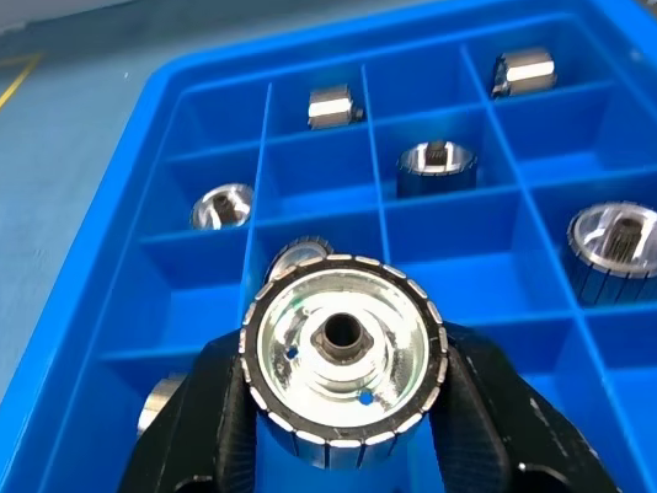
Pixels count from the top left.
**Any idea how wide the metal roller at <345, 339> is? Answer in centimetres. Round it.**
Close to 4 centimetres.

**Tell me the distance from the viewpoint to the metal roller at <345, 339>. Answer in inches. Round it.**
About 4 inches.

